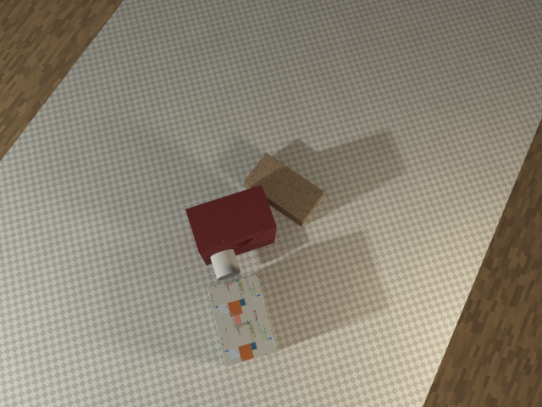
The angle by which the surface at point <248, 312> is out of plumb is 90°.
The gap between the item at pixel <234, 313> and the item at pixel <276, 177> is 0.127m.
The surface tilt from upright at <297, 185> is 90°.
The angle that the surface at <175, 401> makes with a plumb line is 90°.
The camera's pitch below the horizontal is 73°.
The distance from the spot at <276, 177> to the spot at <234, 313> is 0.259m.
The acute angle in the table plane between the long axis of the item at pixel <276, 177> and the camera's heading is 59°.
